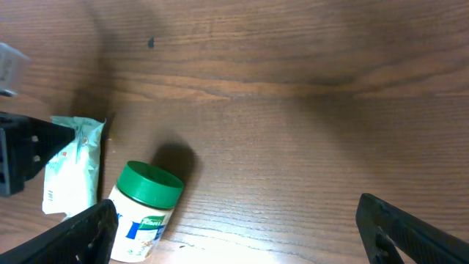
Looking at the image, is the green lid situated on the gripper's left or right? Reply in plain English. To line up with the green lid, the gripper must shift left.
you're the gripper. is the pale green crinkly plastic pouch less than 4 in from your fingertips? No.
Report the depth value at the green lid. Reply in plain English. The estimated depth of the green lid from the camera is 9 in.
